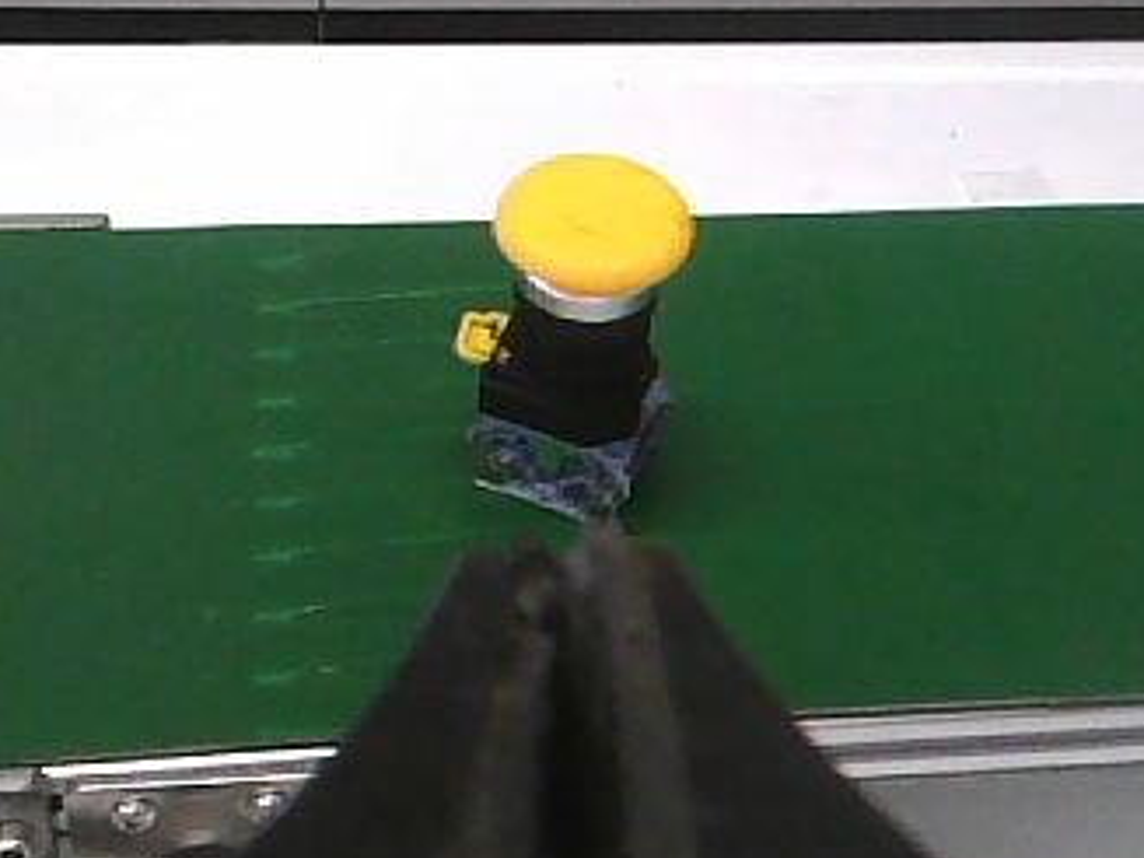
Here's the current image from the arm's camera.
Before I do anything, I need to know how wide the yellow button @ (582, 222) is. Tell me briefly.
38 millimeters, roughly.
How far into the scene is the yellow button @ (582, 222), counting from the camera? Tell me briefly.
That's 328 millimeters.
